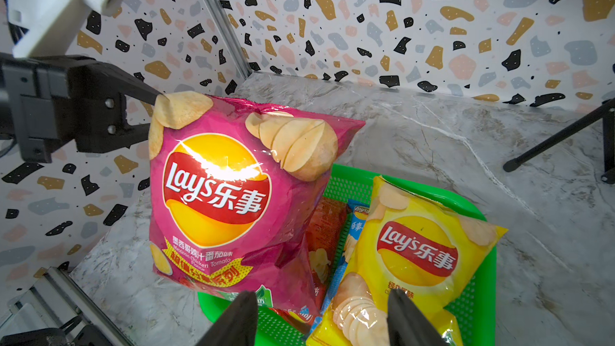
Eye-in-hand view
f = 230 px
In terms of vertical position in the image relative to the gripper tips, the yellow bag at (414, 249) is further up.
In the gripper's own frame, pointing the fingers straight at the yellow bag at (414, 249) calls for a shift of 10 centimetres right and 10 centimetres down.
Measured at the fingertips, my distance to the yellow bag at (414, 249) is 19 centimetres.
